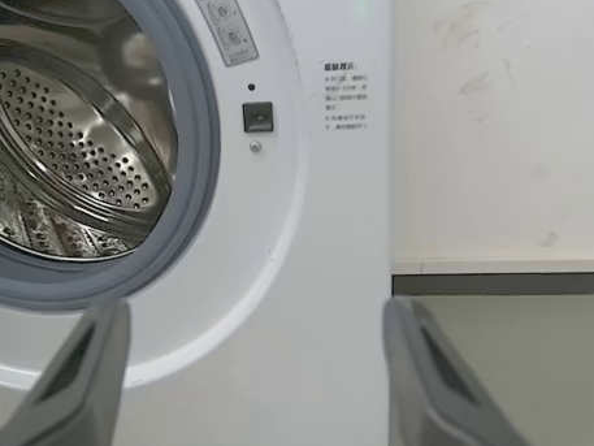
Work out how far point x=234, y=1 is from the camera's viewpoint. A rough figure will do. 45 centimetres
How do point x=348, y=337 and point x=37, y=26 compare, which is closer to the camera? point x=348, y=337
Which would the camera see as farther away: point x=519, y=200 or point x=48, y=312? point x=519, y=200
What is the depth value of point x=527, y=329? A rough figure will do. 107 centimetres
Find the real distance, not the image one, between point x=234, y=1 and point x=37, y=26. A rough figure will do. 50 centimetres
Let me know the depth of point x=541, y=355. A rough figure will do. 99 centimetres
How far does point x=519, y=200 sit from point x=348, y=337? A rough figure will do. 67 centimetres
